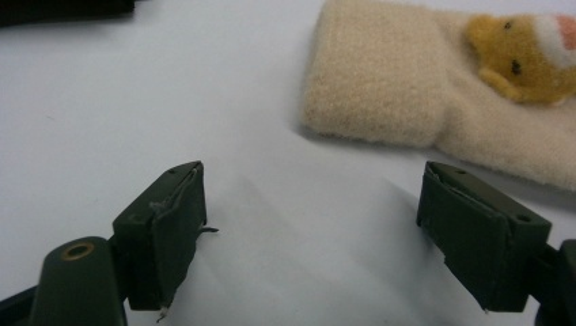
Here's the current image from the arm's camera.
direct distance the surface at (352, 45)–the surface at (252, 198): 7 cm
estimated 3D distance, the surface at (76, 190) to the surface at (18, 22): 11 cm
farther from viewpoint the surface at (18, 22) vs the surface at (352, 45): the surface at (18, 22)
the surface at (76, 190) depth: 11 cm
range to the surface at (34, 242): 10 cm
